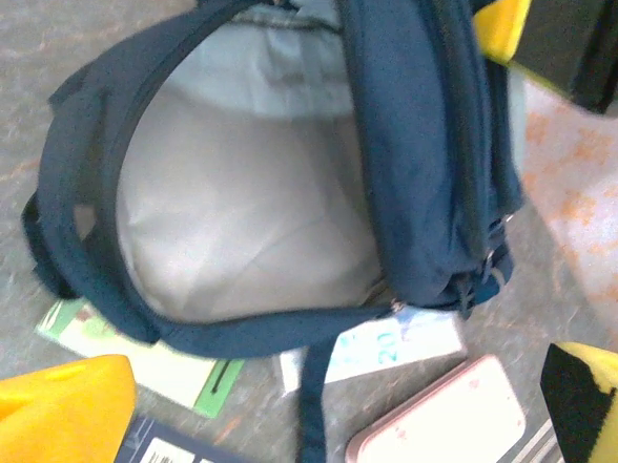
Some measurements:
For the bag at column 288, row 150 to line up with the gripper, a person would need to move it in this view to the right.
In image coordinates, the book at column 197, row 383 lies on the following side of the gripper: left.
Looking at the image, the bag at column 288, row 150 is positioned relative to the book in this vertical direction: up.
